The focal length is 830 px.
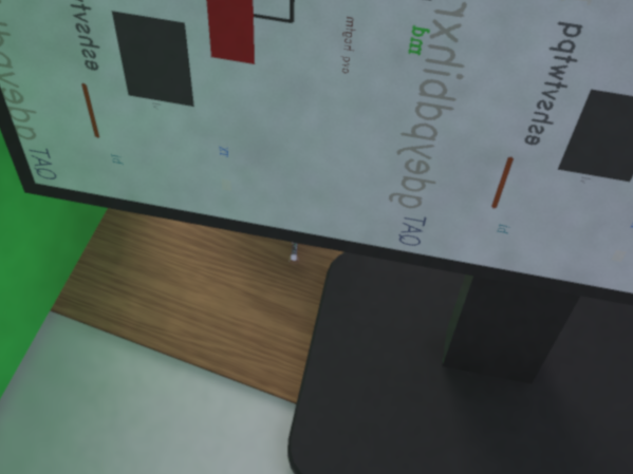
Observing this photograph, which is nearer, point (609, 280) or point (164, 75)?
point (164, 75)

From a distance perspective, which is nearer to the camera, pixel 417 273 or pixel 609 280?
pixel 609 280

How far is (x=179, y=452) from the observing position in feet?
1.596

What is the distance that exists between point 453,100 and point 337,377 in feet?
0.759

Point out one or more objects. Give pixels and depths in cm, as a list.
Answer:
- monitor (413, 149): 35.0 cm

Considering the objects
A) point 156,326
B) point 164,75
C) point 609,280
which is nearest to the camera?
point 164,75

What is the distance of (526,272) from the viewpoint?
403mm

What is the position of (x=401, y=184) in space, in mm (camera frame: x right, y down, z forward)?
(37, -23, 369)

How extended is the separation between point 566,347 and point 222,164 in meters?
0.266

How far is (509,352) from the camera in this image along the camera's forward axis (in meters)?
0.483

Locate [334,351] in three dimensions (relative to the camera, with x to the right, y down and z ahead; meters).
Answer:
(0.011, 0.071, 0.515)

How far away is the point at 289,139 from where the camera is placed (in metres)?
0.361

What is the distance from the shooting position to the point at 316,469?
1.544 feet

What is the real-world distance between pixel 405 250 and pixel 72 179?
16.9cm

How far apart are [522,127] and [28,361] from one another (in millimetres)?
344

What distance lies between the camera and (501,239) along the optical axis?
38.6 cm

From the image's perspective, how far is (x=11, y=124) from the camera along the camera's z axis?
1.282 ft

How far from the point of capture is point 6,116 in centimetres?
38.7
